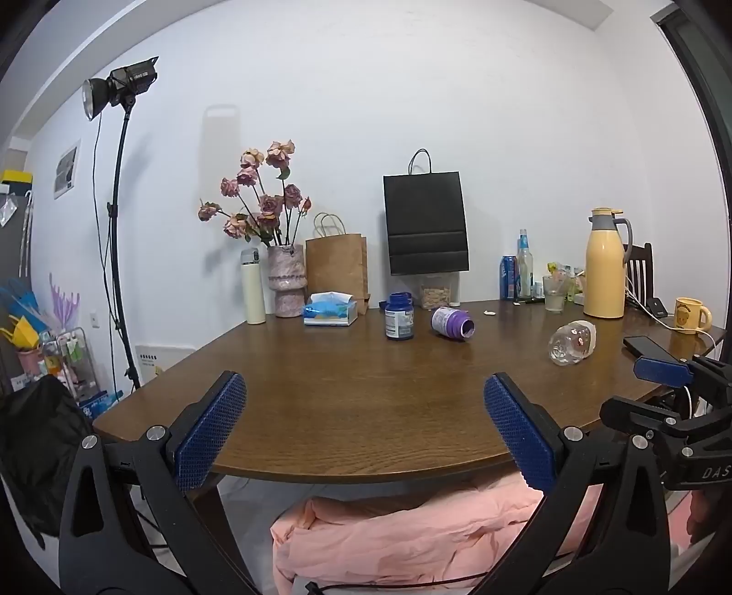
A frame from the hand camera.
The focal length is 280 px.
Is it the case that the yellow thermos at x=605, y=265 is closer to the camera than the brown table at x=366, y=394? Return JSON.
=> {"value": false}
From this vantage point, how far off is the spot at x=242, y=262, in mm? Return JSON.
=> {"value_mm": 833}
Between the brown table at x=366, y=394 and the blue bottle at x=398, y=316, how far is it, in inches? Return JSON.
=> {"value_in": 10.2}
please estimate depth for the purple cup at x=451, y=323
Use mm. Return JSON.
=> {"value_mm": 577}
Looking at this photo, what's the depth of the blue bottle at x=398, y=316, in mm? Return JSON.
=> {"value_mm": 618}
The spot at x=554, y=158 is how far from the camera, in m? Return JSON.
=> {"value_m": 0.925}
